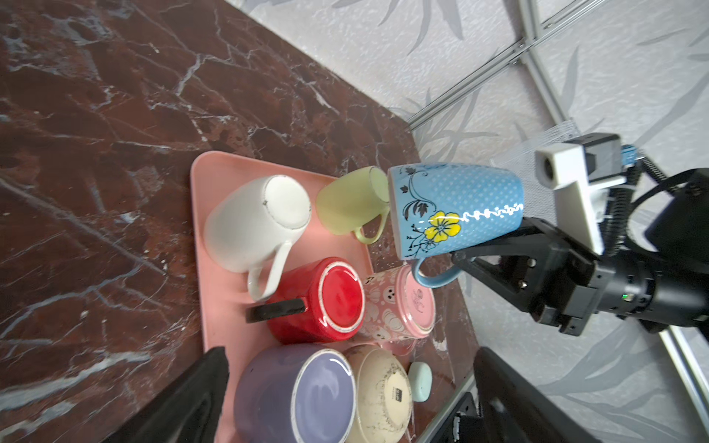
> Measure the straight-line distance from the green mug near (353, 207) to the spot at pixel (164, 261). Give it in cm. Round it.
23
> Compare the depth of the green mug near (353, 207) and the spot at pixel (570, 403); which is closer to the camera?
green mug near (353, 207)
> Is the spot at pixel (259, 174) nearer to the point the photo was taken from than the spot at pixel (164, 261)?
No
